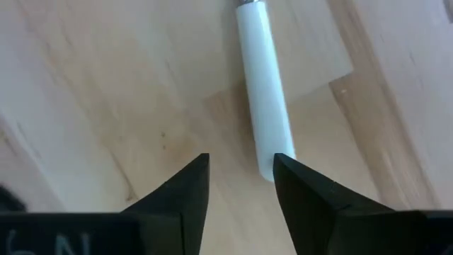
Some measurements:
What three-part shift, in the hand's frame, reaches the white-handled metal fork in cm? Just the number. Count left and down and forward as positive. (-0.7, -3.4, 0.8)
